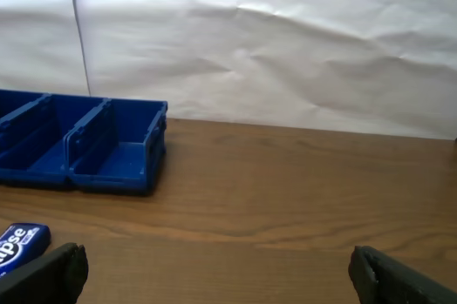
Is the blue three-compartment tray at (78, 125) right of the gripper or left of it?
Left.
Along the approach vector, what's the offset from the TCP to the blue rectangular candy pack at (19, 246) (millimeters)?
119mm.
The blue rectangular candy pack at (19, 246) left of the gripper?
Yes.
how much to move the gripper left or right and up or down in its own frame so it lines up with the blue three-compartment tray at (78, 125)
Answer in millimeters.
Left by 189mm, down by 62mm.
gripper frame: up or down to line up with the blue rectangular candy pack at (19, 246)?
Down.
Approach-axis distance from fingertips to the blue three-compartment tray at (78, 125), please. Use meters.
0.267m.
